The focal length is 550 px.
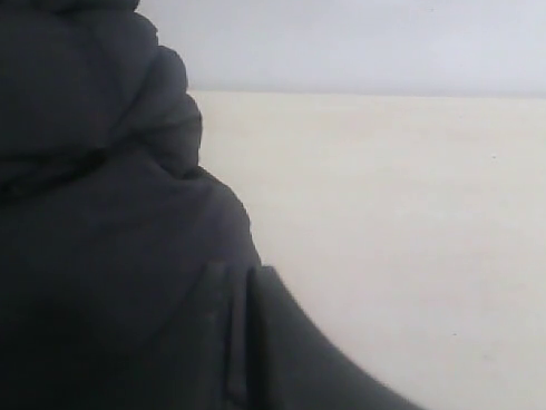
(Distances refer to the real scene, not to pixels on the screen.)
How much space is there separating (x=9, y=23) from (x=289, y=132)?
0.471 metres

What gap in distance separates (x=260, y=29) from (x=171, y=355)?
587 millimetres

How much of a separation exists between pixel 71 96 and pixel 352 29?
1.744ft

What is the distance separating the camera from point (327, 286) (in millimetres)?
408

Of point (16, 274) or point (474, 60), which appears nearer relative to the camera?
point (16, 274)

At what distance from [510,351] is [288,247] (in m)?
0.169

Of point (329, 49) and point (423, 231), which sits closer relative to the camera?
point (423, 231)

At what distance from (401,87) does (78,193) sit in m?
0.583

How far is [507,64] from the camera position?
0.666 m

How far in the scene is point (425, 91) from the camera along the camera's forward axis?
68.0 cm

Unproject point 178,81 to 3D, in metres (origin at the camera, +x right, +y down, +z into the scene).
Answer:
(-0.035, -0.045, 0.199)

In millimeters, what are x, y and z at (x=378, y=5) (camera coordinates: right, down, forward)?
(118, -225, 614)

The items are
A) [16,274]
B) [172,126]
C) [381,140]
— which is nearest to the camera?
[16,274]

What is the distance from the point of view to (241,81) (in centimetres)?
65.6

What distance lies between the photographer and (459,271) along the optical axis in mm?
429

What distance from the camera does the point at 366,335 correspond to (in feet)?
1.222

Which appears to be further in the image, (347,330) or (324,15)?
(324,15)

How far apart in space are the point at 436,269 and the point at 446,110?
289 mm

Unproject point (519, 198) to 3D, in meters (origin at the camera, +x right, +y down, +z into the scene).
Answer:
(0.223, -0.006, 0.512)

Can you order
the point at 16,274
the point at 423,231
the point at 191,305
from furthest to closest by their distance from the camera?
the point at 423,231, the point at 16,274, the point at 191,305

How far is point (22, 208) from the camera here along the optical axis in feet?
0.454

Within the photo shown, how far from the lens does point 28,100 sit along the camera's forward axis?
0.449ft

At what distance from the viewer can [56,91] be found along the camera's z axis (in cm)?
14.3
